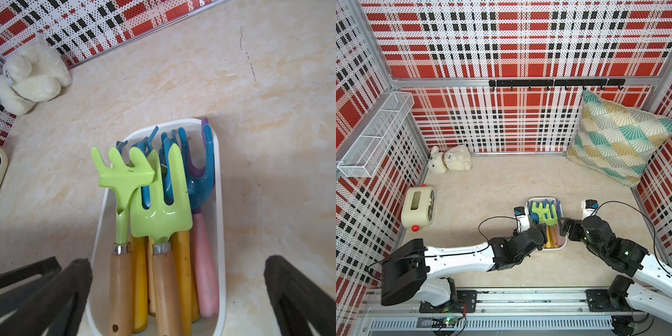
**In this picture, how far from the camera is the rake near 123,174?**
22.0 cm

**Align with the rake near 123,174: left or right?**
Left

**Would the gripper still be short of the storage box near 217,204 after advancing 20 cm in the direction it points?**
No

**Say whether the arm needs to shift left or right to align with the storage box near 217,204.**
Right

